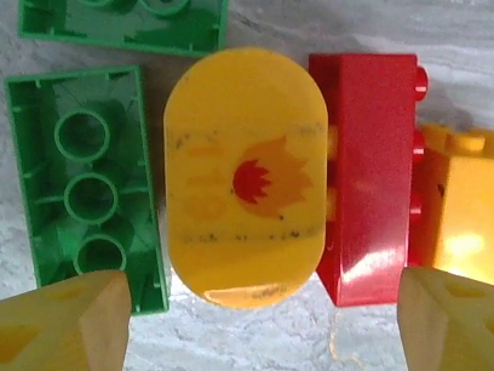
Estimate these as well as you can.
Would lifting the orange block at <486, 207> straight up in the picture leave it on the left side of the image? no
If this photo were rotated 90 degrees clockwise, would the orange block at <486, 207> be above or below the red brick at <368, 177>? below
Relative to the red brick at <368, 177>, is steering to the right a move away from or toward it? toward
